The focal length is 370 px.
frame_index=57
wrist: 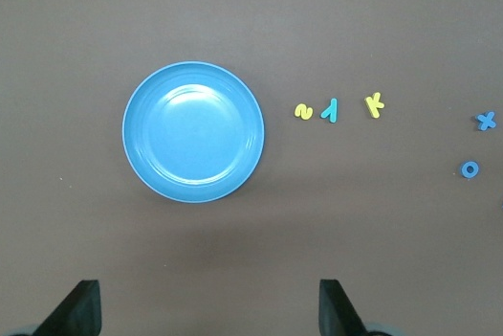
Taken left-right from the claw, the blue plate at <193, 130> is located 5cm left.
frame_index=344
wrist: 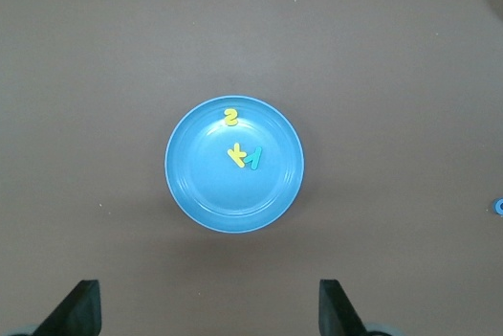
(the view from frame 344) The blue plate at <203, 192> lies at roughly 55cm from the camera.
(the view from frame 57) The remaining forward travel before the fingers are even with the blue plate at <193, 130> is 38cm.
